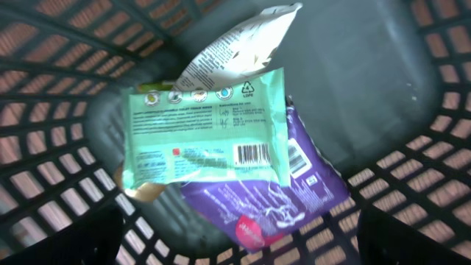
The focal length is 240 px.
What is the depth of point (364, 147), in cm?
27.9
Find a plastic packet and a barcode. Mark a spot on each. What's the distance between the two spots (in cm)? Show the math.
Plastic packet: at (204, 135), depth: about 17.8 cm
Barcode: at (251, 154), depth: about 17.6 cm
Difference across the image: about 3.7 cm
Depth difference = 17.8 - 17.6 = 0.2 cm
Straight-line distance = sqrt(difference across the image^2 + depth difference^2) = sqrt(3.7^2 + 0.2^2) = 3.7 cm
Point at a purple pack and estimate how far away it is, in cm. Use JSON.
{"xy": [259, 210], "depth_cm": 22.0}
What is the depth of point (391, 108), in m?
0.271
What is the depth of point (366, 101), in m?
0.269
